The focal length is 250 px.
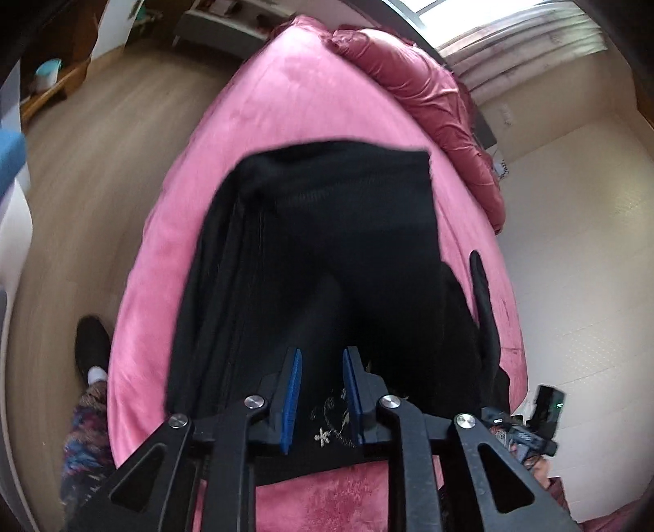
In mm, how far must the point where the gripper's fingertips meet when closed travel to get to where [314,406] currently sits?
62

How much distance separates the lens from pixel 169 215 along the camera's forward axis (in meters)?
0.170

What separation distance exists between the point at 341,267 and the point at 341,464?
158 mm

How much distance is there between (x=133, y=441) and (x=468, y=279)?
61.0 cm

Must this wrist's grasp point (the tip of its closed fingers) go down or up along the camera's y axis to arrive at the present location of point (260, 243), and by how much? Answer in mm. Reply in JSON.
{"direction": "up", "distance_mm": 66}

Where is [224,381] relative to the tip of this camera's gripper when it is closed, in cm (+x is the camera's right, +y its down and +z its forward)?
(-5.9, 2.4, 0.7)

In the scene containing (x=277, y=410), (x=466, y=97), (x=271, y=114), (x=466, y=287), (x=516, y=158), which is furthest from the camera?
(x=516, y=158)

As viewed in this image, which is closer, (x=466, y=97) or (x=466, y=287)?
(x=466, y=287)

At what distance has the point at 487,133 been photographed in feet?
4.941

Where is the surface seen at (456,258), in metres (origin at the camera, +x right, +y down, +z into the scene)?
(0.291, -0.058, 0.483)

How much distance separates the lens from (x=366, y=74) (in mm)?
696

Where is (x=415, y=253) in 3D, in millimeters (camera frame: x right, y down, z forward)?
(77, -26, 195)

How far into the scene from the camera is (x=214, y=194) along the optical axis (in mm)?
179

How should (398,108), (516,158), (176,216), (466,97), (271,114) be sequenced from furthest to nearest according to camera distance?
(516,158)
(466,97)
(398,108)
(271,114)
(176,216)

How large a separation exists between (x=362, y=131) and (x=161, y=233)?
1.292ft

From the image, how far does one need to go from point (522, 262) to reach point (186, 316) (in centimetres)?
241.3

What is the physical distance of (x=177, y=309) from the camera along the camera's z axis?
0.145m

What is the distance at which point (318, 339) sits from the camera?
0.593 ft

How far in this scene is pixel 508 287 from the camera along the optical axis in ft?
3.436

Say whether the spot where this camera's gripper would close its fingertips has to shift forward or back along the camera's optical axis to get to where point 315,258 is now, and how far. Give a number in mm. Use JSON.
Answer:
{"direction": "forward", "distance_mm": 63}

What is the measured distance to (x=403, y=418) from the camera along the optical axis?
67mm

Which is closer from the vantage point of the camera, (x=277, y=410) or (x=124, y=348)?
(x=277, y=410)

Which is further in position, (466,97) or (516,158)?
(516,158)

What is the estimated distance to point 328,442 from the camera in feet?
0.527

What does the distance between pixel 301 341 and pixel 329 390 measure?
0.044 metres

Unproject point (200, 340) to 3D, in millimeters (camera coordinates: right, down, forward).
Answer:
(-73, 33, 138)

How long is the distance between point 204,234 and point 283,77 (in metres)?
0.363
